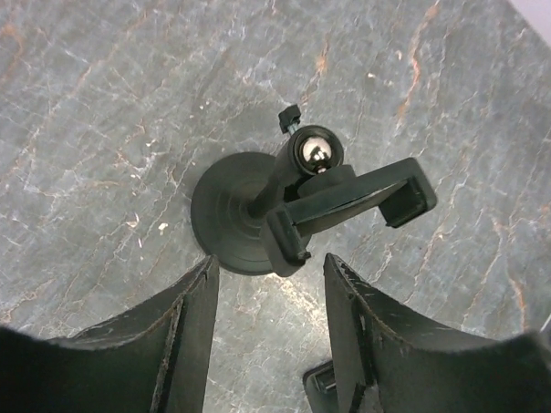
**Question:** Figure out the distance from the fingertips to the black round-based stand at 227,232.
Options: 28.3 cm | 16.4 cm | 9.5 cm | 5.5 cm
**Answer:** 16.4 cm

